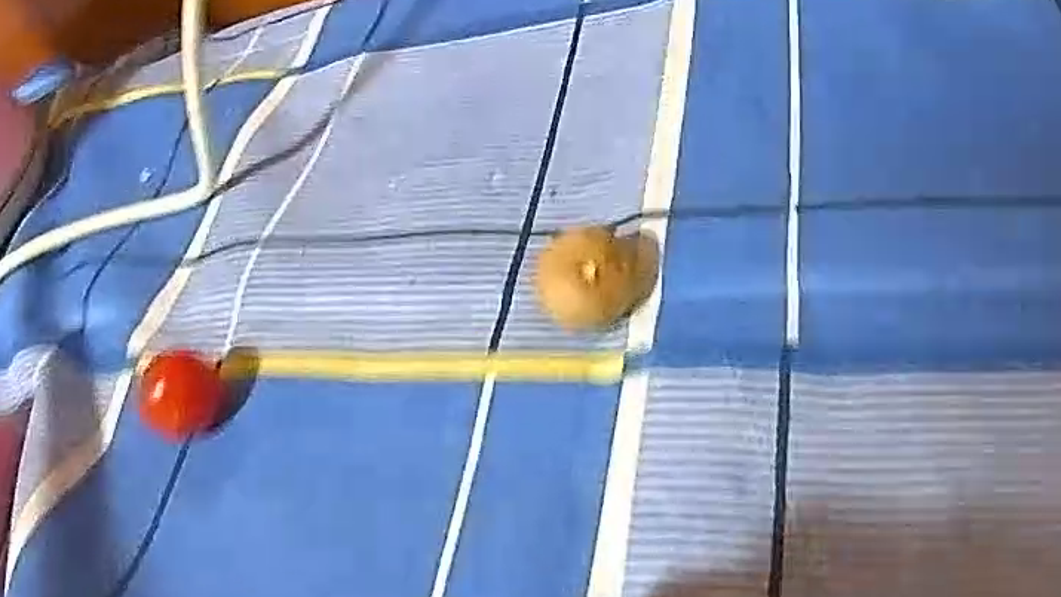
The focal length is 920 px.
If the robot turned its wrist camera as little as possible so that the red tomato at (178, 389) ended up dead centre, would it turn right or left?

left

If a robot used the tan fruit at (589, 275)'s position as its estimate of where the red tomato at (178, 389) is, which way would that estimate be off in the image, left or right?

right

